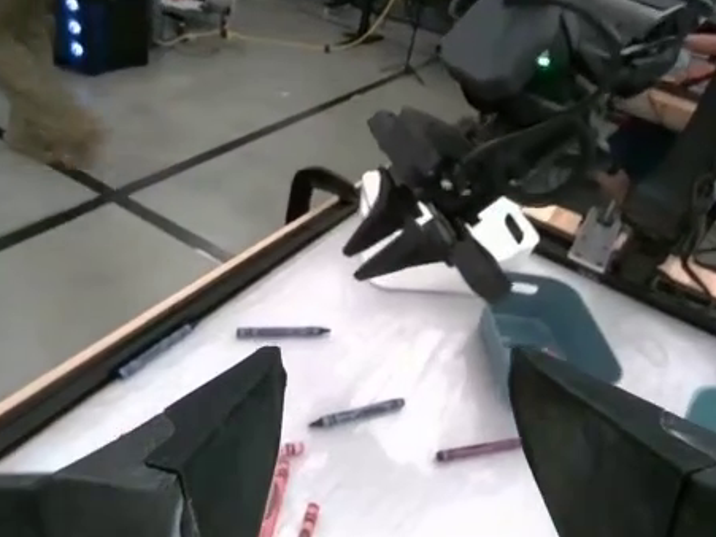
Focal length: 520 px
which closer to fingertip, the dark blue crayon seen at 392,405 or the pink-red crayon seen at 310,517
The pink-red crayon
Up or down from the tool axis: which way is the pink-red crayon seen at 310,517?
Down
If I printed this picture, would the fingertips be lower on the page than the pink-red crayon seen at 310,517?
No
